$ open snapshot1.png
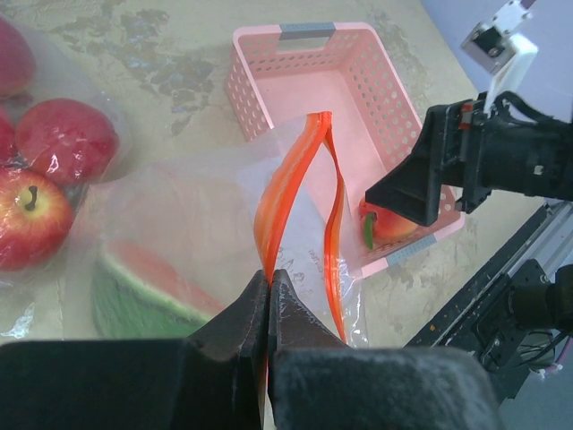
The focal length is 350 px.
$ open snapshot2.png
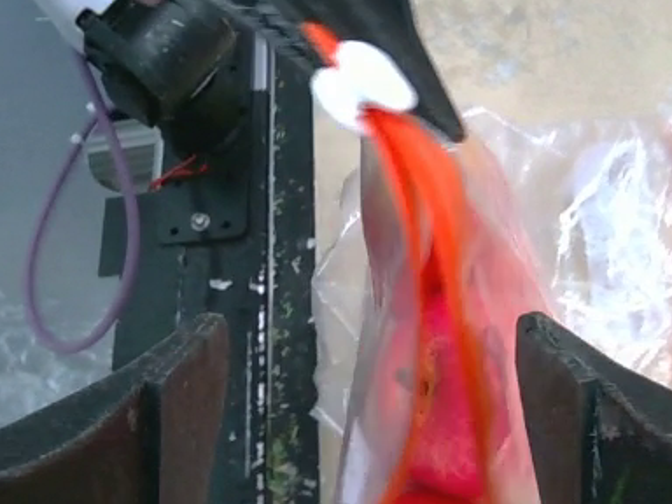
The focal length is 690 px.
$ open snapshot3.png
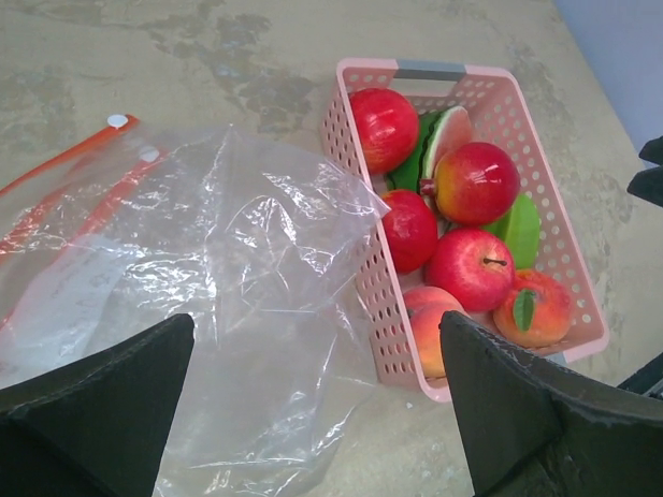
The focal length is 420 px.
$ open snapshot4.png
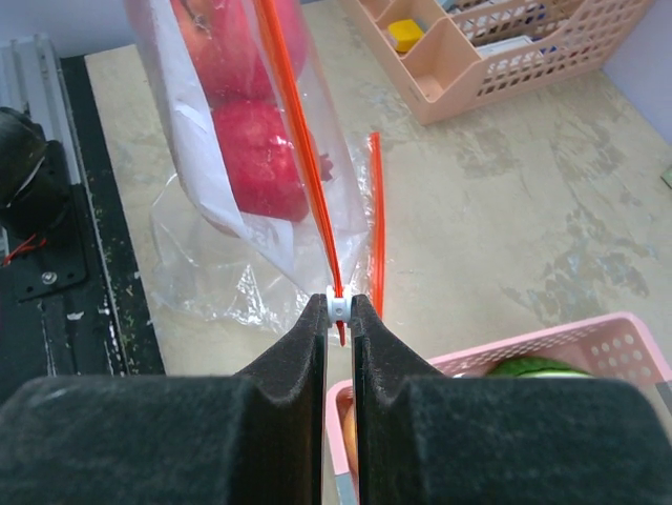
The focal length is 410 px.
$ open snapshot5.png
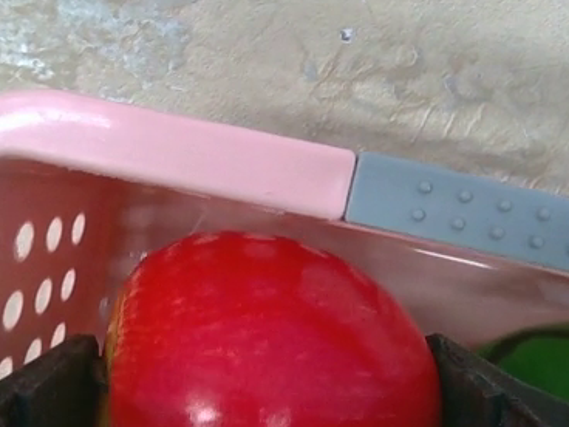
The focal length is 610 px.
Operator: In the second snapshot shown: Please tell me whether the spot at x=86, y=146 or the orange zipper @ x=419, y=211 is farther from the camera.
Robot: The spot at x=86, y=146
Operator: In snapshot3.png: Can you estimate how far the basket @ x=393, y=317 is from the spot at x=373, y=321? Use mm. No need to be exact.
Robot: Approx. 39 millimeters
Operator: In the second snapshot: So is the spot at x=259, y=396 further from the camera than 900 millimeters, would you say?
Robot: No
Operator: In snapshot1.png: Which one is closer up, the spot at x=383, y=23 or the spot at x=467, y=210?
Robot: The spot at x=467, y=210
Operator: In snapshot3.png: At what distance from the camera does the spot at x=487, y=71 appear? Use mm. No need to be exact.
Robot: Approx. 422 millimeters
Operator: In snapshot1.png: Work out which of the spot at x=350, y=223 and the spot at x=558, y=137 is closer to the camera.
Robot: The spot at x=558, y=137
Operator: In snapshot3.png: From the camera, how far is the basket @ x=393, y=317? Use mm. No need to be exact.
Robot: Approx. 323 millimeters
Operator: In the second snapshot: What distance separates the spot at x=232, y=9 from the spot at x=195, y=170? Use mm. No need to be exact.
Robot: Approx. 410 millimeters
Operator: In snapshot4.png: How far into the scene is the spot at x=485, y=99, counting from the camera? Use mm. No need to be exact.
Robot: Approx. 560 millimeters
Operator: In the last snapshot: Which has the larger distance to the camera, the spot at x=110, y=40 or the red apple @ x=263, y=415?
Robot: The spot at x=110, y=40
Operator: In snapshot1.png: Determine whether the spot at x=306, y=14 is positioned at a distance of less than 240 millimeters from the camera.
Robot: No
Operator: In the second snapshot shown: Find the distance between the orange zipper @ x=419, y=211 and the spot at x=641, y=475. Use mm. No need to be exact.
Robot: Approx. 61 millimeters
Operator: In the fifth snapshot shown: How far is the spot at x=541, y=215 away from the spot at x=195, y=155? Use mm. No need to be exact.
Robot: Approx. 53 millimeters
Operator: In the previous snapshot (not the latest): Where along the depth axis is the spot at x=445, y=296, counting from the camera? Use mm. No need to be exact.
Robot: Approx. 453 millimeters
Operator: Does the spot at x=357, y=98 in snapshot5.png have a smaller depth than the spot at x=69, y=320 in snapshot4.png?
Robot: Yes
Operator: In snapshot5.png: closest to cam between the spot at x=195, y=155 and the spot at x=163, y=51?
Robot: The spot at x=195, y=155
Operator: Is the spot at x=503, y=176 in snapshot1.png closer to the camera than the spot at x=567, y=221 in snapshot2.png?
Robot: Yes
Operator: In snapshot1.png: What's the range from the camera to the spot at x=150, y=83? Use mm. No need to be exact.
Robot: Approx. 401 millimeters
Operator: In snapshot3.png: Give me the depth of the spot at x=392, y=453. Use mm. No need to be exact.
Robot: Approx. 357 millimeters
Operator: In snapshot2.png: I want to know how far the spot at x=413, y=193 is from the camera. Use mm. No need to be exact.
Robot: Approx. 123 millimeters
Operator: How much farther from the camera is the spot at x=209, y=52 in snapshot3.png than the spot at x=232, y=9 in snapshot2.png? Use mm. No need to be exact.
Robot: 285 millimeters
